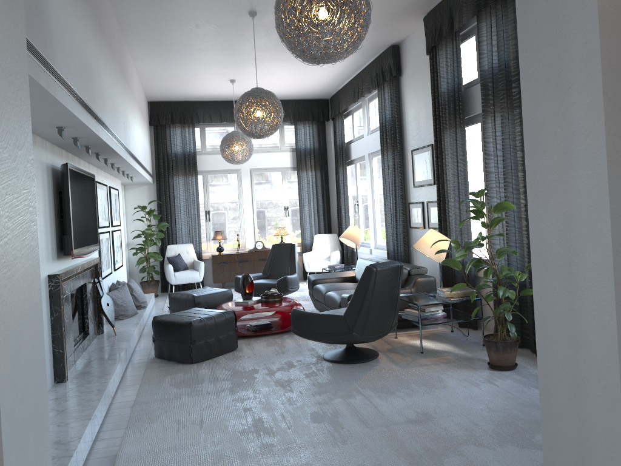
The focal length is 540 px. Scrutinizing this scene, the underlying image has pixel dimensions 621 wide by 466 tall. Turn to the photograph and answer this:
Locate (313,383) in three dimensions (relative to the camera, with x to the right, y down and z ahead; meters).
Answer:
(0.02, 1.25, 3.90)

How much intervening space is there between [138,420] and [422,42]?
4.92m

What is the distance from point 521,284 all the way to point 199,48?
4539mm

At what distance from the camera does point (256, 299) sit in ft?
19.0

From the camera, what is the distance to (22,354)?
107 centimetres

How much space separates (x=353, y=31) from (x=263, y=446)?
86.8 inches

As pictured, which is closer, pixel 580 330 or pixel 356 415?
pixel 580 330

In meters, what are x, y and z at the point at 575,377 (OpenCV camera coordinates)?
(0.67, 0.42, 1.35)

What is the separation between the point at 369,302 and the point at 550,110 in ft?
9.49

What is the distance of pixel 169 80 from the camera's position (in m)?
7.94

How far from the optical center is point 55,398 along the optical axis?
345 centimetres

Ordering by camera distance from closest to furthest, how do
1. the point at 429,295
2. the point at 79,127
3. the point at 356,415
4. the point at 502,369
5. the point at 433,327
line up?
the point at 356,415, the point at 79,127, the point at 502,369, the point at 429,295, the point at 433,327

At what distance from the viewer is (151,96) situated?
29.3ft

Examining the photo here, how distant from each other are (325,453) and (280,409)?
0.71 metres

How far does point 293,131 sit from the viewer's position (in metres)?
9.92

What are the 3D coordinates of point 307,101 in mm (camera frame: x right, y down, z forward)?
(-50, -2008, 9780)

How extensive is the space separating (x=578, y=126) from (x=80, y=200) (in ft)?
13.4

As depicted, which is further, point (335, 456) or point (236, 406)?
point (236, 406)

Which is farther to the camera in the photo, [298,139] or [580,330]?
[298,139]

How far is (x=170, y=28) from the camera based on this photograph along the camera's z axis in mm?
5779

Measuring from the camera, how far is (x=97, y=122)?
3833mm

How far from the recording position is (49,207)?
3.92 meters

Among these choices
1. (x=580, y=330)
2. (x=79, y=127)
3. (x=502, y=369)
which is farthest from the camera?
(x=502, y=369)
